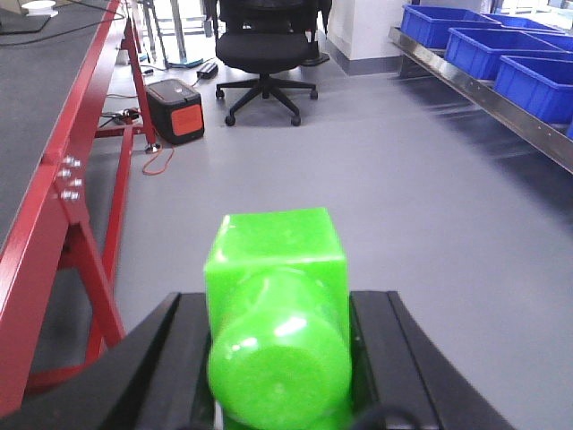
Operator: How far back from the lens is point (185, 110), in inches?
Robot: I'd estimate 87.1 in.
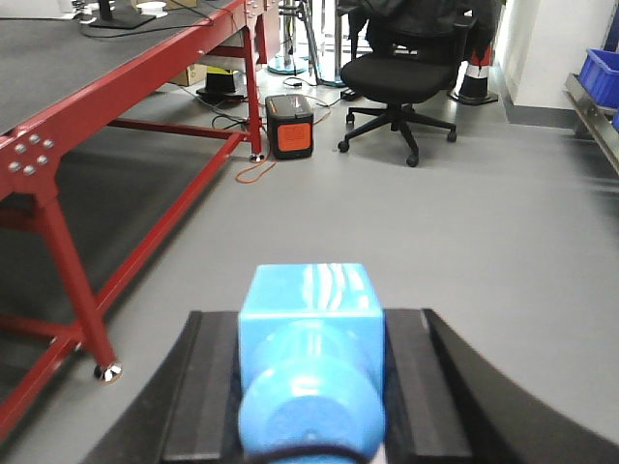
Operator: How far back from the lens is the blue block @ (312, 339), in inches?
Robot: I'd estimate 3.4 in.
